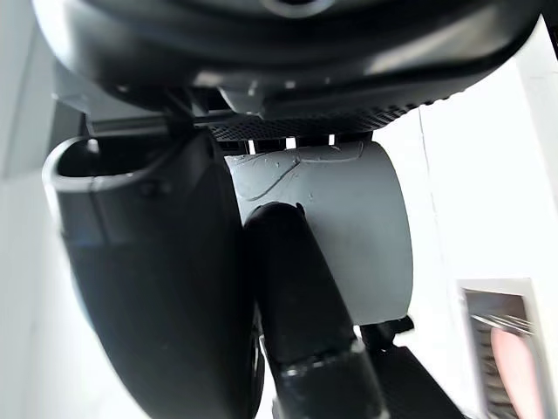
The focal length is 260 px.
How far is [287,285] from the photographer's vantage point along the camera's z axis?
2.40 inches

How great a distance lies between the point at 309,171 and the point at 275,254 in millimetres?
39

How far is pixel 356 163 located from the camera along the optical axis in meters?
0.091

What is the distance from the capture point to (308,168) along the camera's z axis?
3.61 inches

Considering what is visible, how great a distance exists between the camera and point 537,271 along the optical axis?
33.1 centimetres

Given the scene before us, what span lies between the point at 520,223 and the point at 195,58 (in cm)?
46.2

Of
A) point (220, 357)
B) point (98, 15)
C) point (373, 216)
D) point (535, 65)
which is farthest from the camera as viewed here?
point (535, 65)

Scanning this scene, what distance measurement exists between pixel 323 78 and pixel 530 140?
39.6 centimetres

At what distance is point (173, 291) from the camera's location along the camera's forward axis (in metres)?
0.051

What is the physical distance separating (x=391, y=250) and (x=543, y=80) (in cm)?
37.2

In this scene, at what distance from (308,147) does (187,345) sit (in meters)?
0.072

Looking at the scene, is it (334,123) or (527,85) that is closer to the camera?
(334,123)

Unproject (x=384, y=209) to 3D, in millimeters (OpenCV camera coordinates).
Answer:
(33, -1, 87)

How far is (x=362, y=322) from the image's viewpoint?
0.092 meters

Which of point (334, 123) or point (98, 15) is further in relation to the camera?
point (334, 123)

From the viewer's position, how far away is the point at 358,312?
0.091m

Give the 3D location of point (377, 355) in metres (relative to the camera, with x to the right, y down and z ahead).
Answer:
(0.035, 0.054, 0.099)

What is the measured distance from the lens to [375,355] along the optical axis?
10.0 centimetres

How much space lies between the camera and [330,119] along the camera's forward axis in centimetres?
7.5

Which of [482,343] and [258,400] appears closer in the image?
[258,400]

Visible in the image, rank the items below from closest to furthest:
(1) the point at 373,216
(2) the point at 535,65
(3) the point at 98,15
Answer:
(3) the point at 98,15 < (1) the point at 373,216 < (2) the point at 535,65

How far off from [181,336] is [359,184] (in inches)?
2.66

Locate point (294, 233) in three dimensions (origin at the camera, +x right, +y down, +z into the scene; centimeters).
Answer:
(0.3, 0.5, 6.5)
